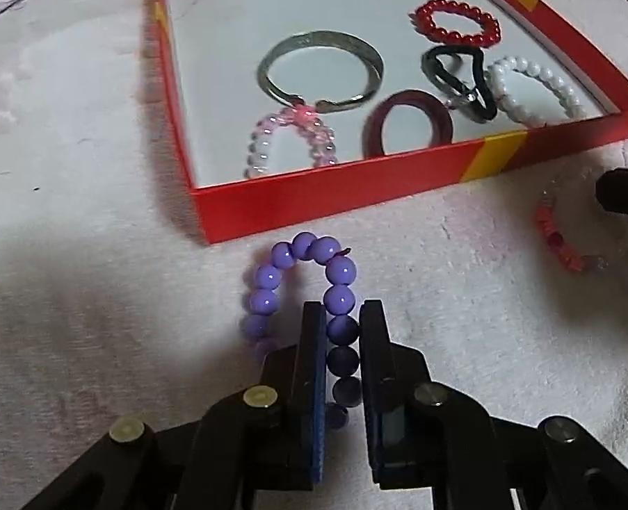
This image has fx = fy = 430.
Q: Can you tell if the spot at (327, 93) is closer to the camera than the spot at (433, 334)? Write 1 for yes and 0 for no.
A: 0
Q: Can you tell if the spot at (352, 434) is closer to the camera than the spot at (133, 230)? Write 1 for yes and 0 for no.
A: 1
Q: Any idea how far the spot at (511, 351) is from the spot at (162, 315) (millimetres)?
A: 129
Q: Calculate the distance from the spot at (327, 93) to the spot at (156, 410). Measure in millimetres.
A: 163
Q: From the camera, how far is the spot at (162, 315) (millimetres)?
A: 149
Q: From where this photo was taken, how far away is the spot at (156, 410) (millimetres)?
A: 131
